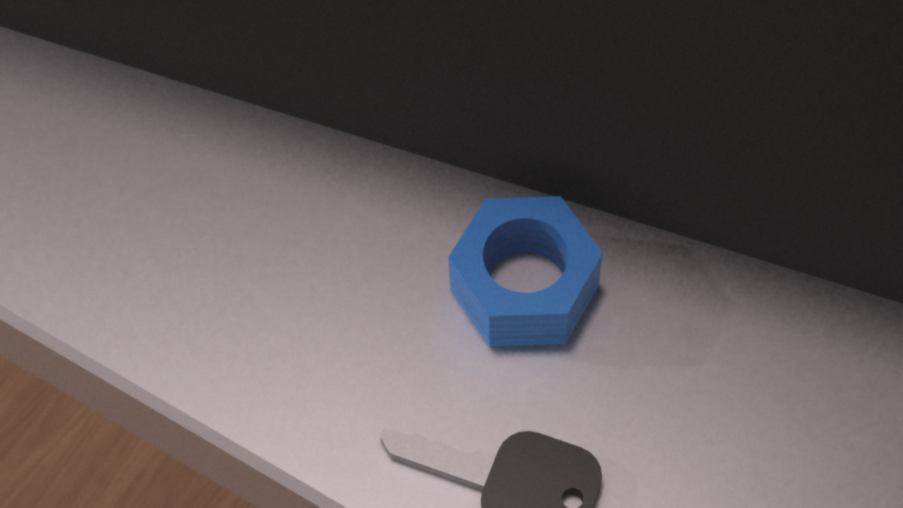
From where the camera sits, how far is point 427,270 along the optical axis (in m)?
0.326

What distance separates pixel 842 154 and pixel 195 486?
105.8cm

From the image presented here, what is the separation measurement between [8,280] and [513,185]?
10.4 centimetres

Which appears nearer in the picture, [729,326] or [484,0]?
[484,0]

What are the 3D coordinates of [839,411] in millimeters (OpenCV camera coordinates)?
(74, 30, 309)

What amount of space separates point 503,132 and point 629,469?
0.070m

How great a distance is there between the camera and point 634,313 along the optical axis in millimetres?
320

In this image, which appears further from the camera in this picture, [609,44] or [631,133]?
[631,133]

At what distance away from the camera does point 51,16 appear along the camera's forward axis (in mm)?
346

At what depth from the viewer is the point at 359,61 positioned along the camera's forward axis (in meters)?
0.317

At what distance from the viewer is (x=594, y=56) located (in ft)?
0.943

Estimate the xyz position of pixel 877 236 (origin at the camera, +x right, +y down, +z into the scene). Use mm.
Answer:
(79, -3, 303)

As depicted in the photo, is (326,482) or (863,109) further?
(326,482)

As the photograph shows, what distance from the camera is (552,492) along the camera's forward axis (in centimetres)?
29.9

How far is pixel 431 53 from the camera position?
1.001 ft

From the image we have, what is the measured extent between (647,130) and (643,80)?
1.5cm

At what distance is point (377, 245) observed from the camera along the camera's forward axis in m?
0.329
